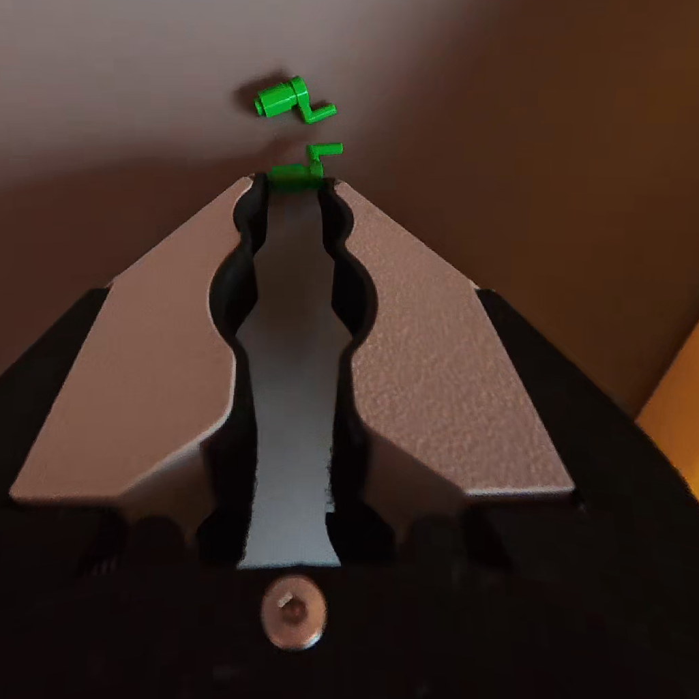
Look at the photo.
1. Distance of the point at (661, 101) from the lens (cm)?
16.5 cm
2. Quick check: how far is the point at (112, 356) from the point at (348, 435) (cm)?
3.7 cm
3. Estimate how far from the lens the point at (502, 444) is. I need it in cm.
7.6 cm
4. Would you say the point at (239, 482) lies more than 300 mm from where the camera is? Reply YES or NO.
NO
